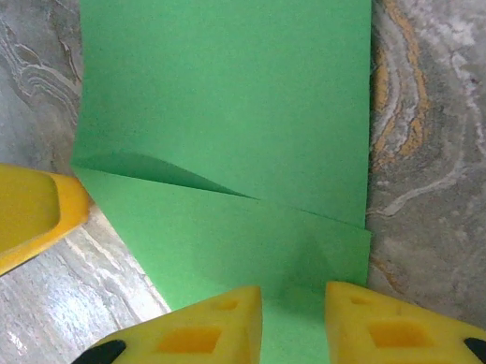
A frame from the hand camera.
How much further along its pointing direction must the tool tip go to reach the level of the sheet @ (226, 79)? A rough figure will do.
1 in
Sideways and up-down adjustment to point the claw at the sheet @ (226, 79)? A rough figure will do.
Left: 1 in; up: 2 in
